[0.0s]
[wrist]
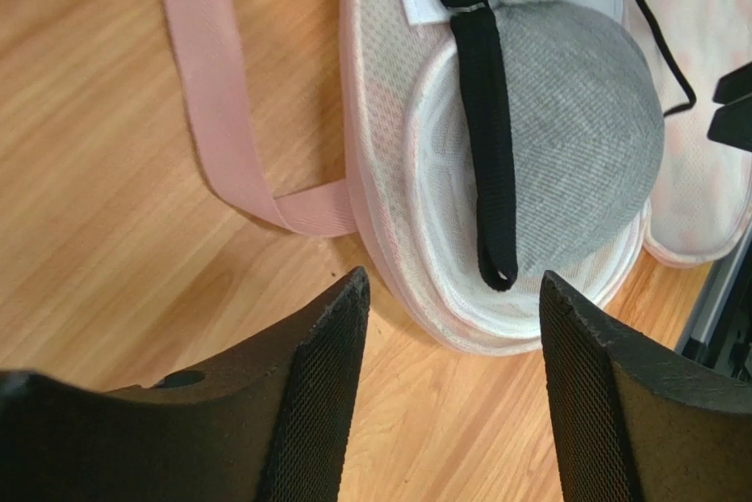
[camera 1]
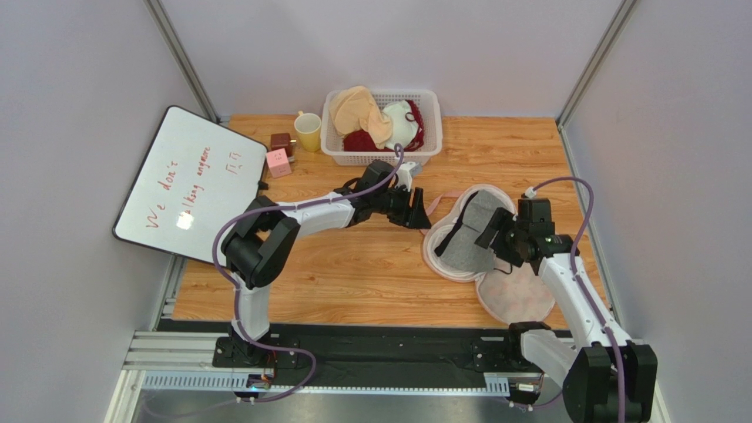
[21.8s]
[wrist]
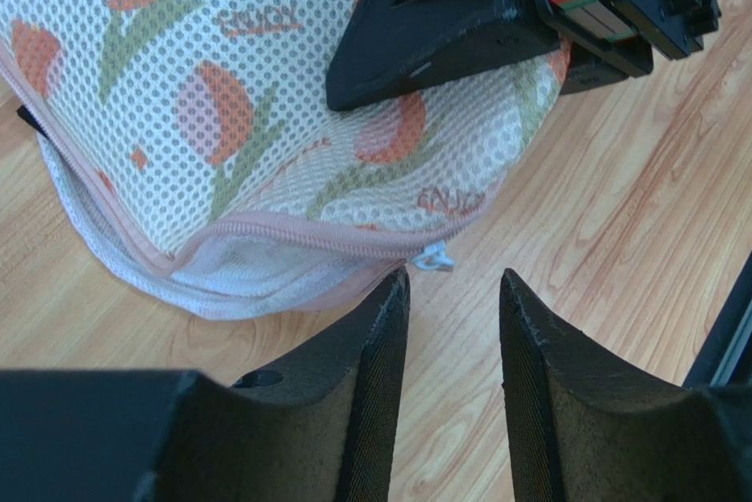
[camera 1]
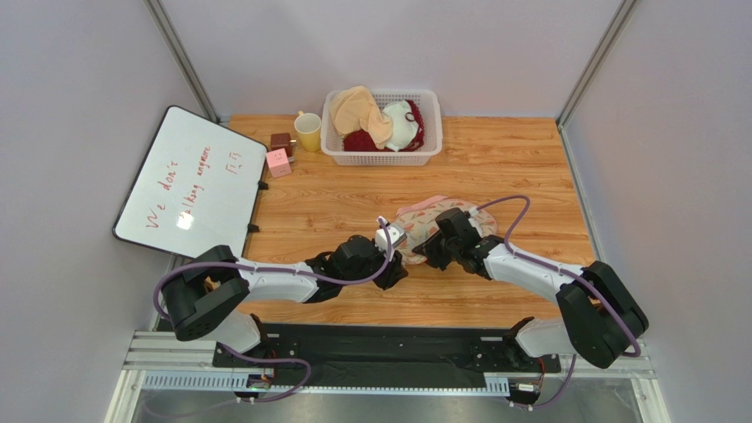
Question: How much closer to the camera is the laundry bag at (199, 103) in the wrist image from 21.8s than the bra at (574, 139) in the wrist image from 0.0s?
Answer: 2.4 inches.

